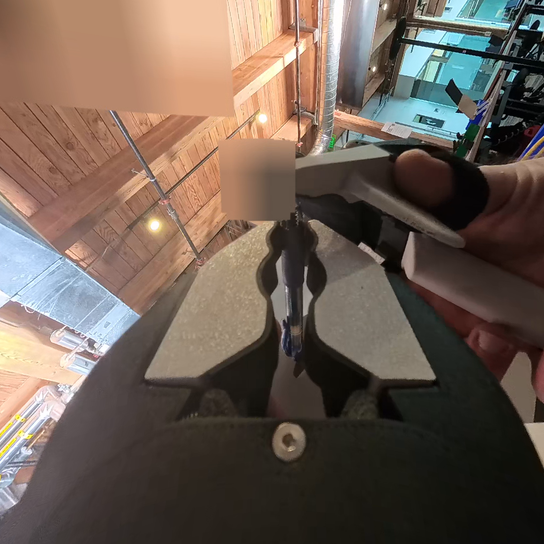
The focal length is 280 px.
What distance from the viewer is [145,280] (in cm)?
335.9

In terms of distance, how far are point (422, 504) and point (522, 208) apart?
0.146 meters

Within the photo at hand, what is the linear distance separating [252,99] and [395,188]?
14.013 ft

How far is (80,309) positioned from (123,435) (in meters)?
2.306

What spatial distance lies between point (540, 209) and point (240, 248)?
14.4 cm

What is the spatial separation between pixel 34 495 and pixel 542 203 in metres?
0.196

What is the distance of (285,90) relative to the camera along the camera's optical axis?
13.765 feet

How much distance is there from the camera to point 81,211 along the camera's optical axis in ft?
7.333

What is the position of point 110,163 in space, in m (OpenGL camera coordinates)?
(-1.397, 0.964, -2.489)

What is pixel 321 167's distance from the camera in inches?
3.87

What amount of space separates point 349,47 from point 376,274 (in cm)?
499.1

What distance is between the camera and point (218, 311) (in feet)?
0.270

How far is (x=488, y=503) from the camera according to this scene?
0.142ft

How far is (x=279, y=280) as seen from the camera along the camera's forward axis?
361 mm

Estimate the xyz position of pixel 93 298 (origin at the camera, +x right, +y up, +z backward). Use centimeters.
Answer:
(-120.3, -16.1, -204.2)

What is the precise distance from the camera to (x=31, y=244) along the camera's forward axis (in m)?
1.549

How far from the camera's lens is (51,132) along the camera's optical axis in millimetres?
2093

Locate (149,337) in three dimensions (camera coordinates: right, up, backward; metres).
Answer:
(-0.031, -0.016, -0.076)
